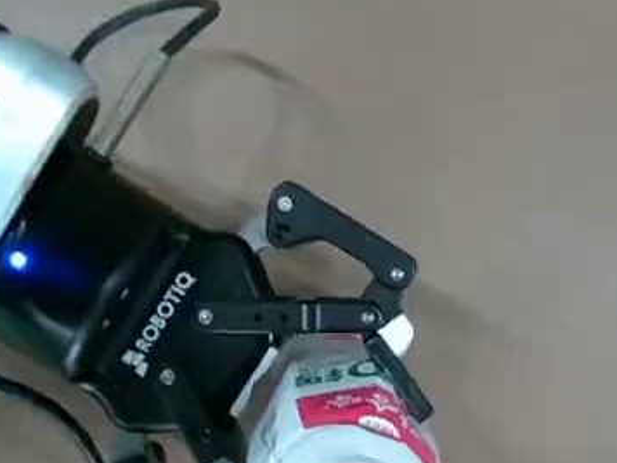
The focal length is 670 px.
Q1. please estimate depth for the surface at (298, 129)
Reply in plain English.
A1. The range from the camera to the surface at (298, 129) is 355 mm.

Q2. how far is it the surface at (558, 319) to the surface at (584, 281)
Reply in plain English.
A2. distance from the surface at (558, 319) to the surface at (584, 281) is roughly 24 mm

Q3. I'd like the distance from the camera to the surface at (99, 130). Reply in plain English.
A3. From where the picture was taken, the surface at (99, 130) is about 366 mm away.

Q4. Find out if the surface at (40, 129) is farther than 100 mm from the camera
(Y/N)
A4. Y

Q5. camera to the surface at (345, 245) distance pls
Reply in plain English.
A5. The depth of the surface at (345, 245) is 242 mm.

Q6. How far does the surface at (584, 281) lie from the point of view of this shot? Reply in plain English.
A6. The surface at (584, 281) sits 335 mm from the camera.

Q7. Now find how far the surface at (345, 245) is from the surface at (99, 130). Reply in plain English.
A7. The 3D distance between the surface at (99, 130) and the surface at (345, 245) comes to 180 mm.

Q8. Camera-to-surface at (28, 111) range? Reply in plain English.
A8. Looking through the camera, the surface at (28, 111) is about 181 mm away.

